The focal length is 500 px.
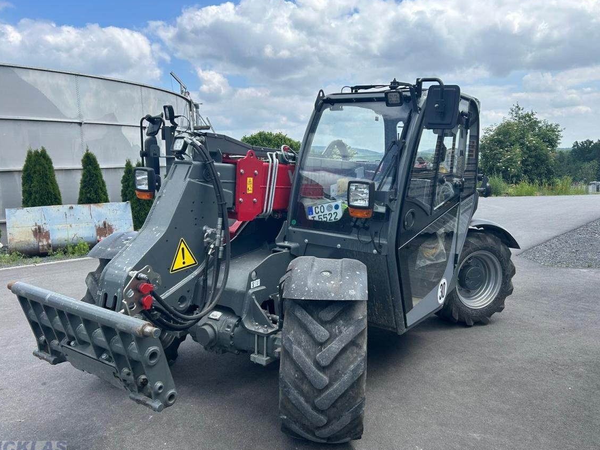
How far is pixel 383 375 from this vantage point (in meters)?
4.38

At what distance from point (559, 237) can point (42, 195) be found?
1243cm

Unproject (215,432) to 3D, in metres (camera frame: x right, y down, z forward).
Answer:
(-0.60, 1.45, 3.49)

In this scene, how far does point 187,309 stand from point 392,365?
201 cm

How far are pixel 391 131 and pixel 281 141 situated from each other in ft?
63.0

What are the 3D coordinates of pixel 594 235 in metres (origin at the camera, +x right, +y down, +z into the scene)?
(6.71, 0.23, 11.38)

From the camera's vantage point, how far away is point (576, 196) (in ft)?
75.7

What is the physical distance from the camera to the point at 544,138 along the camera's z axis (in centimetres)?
4178

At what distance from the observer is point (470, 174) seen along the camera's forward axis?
526 centimetres

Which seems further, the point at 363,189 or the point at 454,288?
the point at 454,288

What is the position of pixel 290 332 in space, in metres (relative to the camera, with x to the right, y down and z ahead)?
(-0.06, 0.70, 3.23)

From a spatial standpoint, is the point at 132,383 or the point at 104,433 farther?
the point at 104,433

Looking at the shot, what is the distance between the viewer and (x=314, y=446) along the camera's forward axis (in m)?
3.32

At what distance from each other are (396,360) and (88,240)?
8.75m

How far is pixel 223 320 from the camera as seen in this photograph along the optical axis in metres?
3.71

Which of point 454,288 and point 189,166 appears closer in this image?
point 189,166

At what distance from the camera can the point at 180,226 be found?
3.60 m

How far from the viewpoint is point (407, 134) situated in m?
3.99

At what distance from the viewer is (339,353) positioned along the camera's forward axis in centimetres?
311

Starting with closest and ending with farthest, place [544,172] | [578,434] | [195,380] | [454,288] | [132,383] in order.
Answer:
[132,383] < [578,434] < [195,380] < [454,288] < [544,172]

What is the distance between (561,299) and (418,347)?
2.97 m

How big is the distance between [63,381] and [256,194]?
7.73 ft

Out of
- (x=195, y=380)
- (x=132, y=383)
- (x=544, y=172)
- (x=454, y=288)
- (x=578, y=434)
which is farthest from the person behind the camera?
(x=544, y=172)
